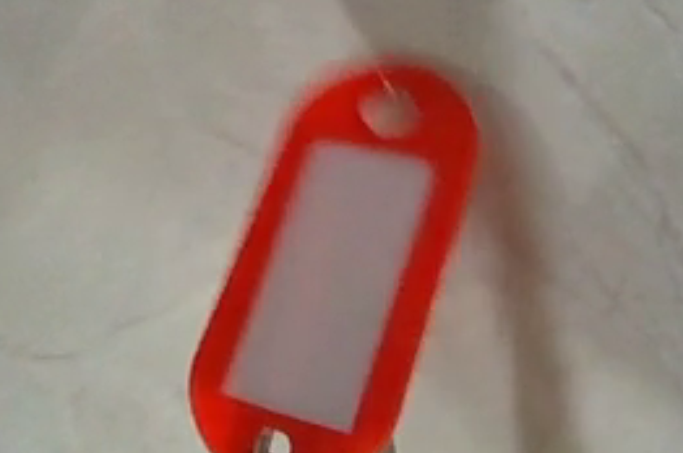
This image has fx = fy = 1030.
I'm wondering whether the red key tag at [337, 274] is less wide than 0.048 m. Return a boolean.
true
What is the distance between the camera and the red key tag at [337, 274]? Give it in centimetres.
10.8 cm
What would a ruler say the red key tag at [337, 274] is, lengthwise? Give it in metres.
0.044 m
